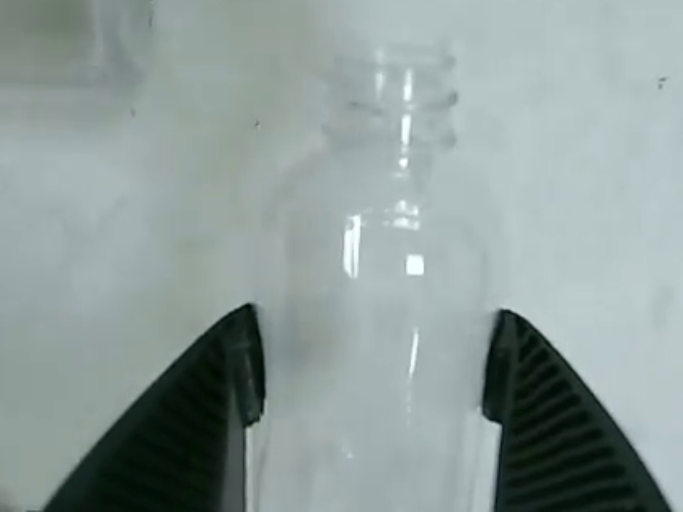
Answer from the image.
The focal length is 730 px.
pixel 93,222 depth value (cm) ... 19.0
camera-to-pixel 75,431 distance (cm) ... 21.3
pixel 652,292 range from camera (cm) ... 18.8
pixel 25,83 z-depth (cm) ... 17.6
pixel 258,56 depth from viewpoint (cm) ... 17.2
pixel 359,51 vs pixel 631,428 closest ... pixel 359,51
